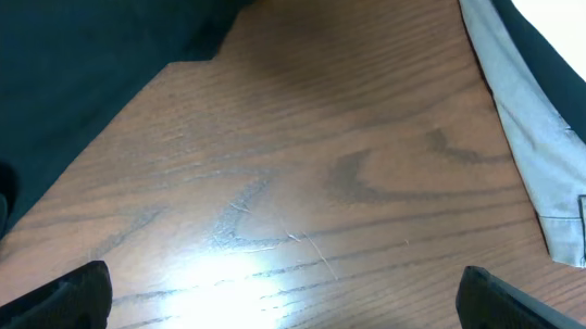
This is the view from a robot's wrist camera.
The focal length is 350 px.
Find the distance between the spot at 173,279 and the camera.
Depth: 25.8 centimetres.
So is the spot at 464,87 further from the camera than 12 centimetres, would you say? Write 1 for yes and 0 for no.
1
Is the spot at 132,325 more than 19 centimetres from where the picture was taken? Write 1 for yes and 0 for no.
1
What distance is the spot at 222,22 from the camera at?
Roughly 25.5 centimetres.
